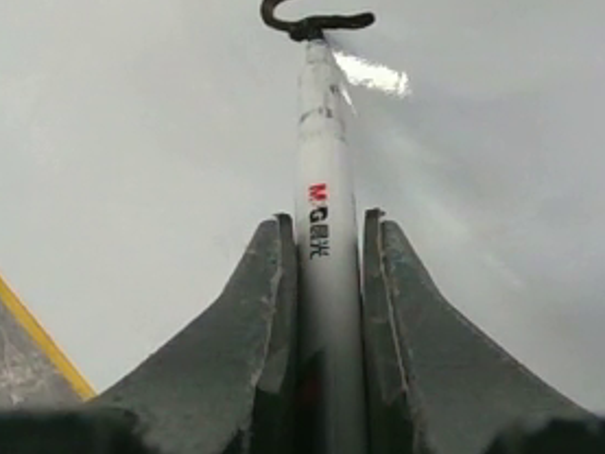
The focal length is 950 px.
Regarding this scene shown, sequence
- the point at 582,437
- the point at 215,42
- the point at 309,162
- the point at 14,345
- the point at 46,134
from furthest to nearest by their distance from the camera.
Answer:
the point at 14,345 → the point at 46,134 → the point at 215,42 → the point at 309,162 → the point at 582,437

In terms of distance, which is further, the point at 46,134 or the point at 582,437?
the point at 46,134

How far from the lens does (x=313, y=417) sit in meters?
0.113

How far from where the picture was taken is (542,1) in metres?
0.162

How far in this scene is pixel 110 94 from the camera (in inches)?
8.79

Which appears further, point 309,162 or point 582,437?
point 309,162

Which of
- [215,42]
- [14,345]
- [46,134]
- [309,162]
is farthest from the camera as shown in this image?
[14,345]

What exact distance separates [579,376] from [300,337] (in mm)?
99

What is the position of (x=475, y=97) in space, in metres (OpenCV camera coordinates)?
(0.033, -0.025, 0.177)

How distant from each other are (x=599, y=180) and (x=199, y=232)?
99mm

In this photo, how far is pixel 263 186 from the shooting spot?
8.44 inches

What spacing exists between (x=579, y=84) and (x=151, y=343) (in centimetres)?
14.3

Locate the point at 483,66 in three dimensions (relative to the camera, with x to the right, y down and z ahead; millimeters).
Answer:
(34, -30, 174)

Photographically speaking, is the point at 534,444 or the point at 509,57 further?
the point at 509,57

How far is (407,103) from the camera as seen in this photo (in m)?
0.186

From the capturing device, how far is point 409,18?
0.176 meters

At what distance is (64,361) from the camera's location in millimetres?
285

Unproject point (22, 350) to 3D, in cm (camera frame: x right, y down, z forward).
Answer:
(-8.9, 3.9, 31.3)

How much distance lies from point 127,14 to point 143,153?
35 millimetres

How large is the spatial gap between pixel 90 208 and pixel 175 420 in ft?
0.580

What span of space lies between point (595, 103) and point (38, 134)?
0.142 m

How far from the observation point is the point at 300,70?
19.3cm

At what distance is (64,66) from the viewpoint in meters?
0.226
